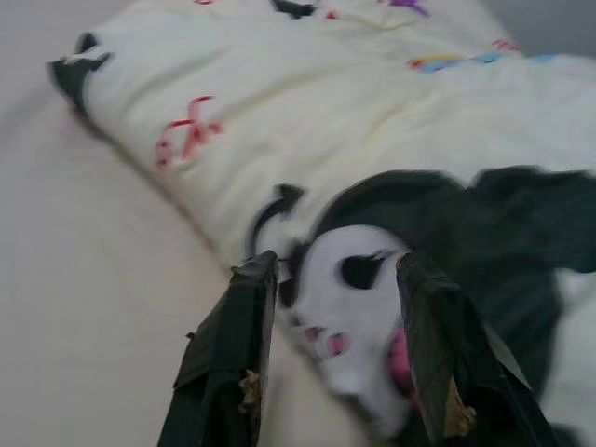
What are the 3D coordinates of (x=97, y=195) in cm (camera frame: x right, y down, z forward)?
(-15.3, -1.8, 28.9)

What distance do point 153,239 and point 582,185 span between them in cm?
24.7

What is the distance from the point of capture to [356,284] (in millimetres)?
181

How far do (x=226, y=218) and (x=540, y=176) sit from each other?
0.171m

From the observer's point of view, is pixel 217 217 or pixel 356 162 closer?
pixel 356 162

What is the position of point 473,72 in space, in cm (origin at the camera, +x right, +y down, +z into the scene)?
(12.6, -10.5, 27.1)

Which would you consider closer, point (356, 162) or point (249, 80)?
point (356, 162)

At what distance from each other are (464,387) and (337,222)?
132mm

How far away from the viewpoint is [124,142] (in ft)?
0.996

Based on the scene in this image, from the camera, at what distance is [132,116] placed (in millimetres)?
282

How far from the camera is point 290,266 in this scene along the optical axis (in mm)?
204

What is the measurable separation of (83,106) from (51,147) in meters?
0.045

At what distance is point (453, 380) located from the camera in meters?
0.069

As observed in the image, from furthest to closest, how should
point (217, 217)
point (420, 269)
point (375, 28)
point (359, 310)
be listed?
point (375, 28), point (217, 217), point (359, 310), point (420, 269)

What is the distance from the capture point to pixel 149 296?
9.07 inches

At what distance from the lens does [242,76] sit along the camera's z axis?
0.851 feet

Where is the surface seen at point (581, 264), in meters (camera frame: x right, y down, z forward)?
(0.110, 0.018, 0.147)

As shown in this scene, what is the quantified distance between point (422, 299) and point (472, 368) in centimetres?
2.3

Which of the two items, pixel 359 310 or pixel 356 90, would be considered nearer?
pixel 359 310

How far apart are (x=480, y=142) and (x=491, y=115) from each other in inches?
1.27

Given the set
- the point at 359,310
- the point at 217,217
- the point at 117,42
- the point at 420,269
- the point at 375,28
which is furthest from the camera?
the point at 375,28

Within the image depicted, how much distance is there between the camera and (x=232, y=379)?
0.214 ft

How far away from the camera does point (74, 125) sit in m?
0.353
